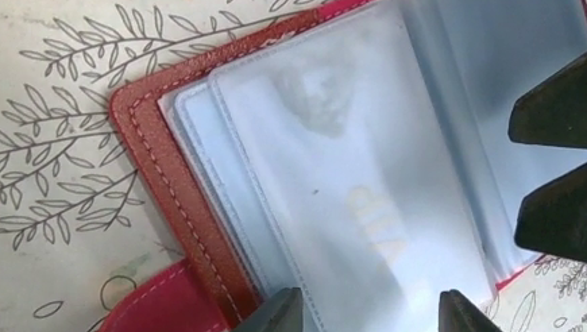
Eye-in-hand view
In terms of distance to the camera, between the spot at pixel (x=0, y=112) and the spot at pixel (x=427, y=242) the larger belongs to the spot at pixel (x=427, y=242).
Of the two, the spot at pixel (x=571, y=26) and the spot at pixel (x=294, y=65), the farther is the spot at pixel (x=571, y=26).
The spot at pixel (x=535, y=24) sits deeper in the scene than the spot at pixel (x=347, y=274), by 1.1 inches.
